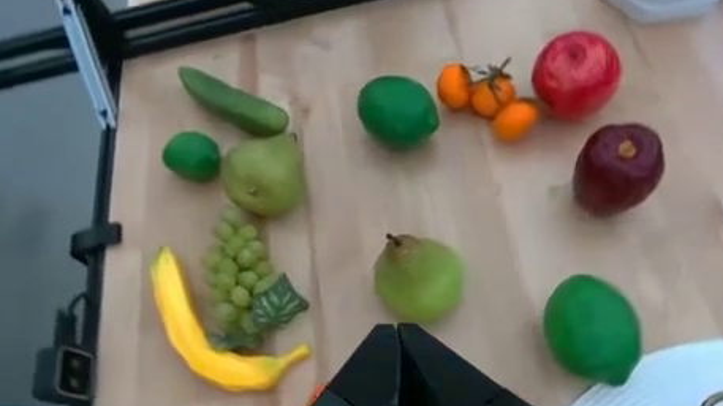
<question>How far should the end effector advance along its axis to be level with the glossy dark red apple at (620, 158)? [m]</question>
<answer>Roughly 0.316 meters</answer>
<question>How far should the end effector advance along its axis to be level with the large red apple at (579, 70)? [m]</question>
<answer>Roughly 0.395 meters</answer>
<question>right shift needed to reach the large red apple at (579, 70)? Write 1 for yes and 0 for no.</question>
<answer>1</answer>
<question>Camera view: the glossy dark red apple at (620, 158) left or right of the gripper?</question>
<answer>Right</answer>
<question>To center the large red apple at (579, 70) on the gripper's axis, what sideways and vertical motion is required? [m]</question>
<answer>0.202 meters right, 0.051 meters up</answer>
